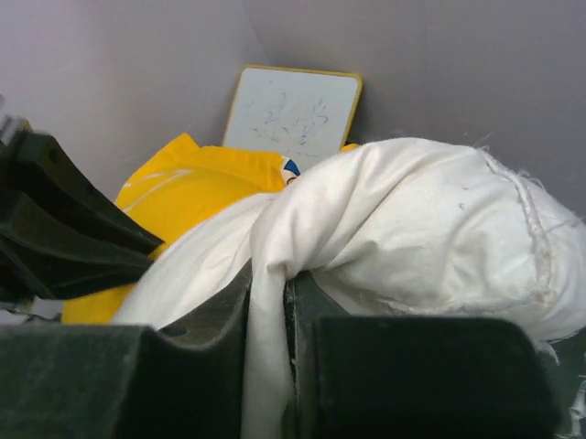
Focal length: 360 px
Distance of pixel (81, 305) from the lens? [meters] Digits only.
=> 0.290
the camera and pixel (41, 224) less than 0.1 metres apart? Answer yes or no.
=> No.
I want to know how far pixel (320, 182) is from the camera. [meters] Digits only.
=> 0.138
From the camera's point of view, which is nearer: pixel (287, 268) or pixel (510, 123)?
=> pixel (287, 268)
